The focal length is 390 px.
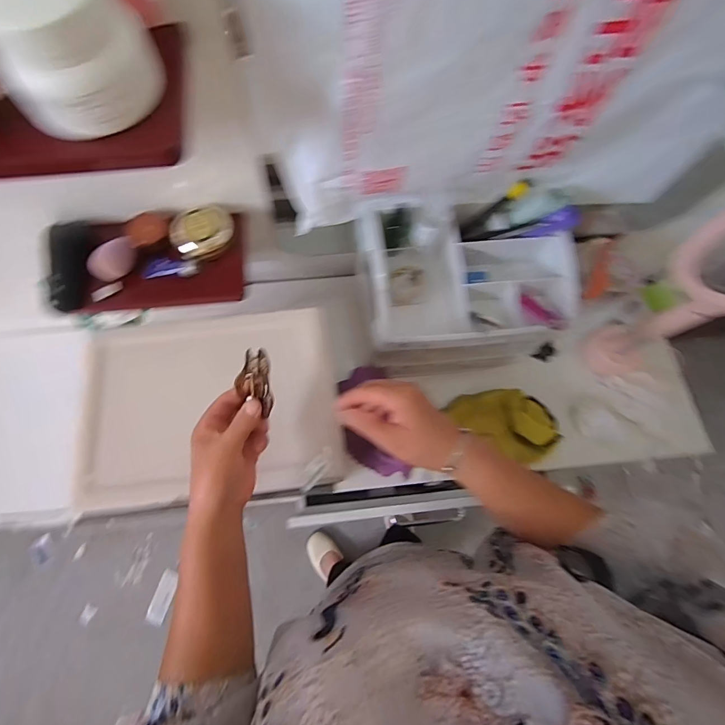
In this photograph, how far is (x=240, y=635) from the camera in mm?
364

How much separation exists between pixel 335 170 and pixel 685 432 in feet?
2.366

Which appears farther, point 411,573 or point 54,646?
point 54,646

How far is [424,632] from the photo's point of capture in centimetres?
28.7

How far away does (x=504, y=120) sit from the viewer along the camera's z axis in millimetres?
409

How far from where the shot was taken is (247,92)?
0.357 m

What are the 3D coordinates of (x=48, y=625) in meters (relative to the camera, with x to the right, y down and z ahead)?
(-0.992, 0.821, 1.181)

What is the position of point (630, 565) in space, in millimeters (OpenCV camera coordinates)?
(216, 164, 343)

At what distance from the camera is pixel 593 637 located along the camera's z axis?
0.834 feet

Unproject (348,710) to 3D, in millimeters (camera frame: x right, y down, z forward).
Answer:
(-11, 213, 250)

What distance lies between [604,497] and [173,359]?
1.422m

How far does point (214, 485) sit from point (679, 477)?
5.246 ft

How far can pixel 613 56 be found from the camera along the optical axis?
1.200 ft

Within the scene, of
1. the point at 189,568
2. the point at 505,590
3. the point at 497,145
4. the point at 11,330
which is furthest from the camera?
the point at 11,330

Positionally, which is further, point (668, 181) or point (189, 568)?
point (668, 181)

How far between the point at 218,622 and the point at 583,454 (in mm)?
631

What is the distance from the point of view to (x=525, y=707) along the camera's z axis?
9.06 inches

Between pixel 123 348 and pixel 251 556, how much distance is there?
3.551 feet

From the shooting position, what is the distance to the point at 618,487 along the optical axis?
1371 millimetres

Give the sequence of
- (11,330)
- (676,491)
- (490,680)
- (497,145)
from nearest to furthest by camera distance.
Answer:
(490,680)
(497,145)
(11,330)
(676,491)

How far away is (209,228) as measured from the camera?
0.478 metres

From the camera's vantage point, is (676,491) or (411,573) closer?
(411,573)

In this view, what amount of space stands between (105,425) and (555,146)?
0.644 metres
